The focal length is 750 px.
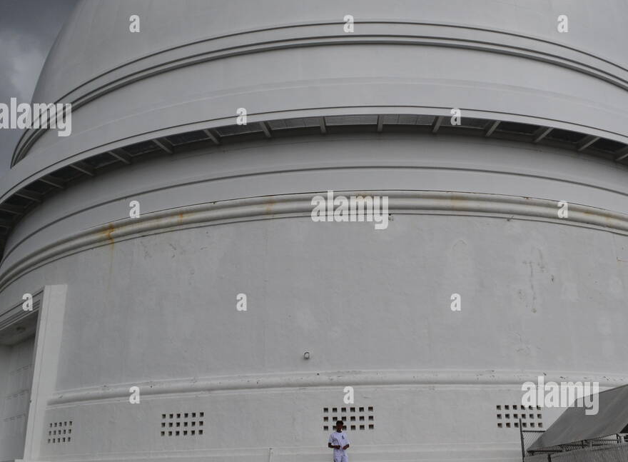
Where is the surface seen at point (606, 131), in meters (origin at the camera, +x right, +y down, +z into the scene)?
(6.90, -2.34, 17.47)

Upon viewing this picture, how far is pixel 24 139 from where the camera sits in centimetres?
2385

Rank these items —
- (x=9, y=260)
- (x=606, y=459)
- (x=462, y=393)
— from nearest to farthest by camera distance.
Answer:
(x=606, y=459), (x=462, y=393), (x=9, y=260)

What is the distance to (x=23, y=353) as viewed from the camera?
21.8m

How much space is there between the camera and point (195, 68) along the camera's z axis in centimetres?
1938

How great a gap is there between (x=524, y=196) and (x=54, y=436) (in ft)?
39.7

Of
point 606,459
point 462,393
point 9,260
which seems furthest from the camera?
point 9,260

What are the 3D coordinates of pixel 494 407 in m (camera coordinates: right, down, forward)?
(3.64, 3.56, 14.99)

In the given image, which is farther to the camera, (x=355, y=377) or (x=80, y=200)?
(x=80, y=200)

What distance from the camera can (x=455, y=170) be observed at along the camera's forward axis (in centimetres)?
1700

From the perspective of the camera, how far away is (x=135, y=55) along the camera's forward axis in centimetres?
2034

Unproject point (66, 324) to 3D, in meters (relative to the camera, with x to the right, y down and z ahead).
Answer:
(-6.00, 2.28, 18.60)

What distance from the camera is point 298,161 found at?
17237 millimetres

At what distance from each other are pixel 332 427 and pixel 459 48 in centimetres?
975

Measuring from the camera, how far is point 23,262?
822 inches

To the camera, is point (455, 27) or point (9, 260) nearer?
point (455, 27)

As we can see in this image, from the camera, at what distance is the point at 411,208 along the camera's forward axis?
54.2ft

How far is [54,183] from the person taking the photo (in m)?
20.0

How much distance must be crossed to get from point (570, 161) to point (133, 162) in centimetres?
1065

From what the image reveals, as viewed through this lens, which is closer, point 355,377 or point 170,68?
point 355,377

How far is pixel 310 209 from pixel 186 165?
348 centimetres

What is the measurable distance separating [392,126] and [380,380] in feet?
19.0

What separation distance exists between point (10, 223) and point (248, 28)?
960cm
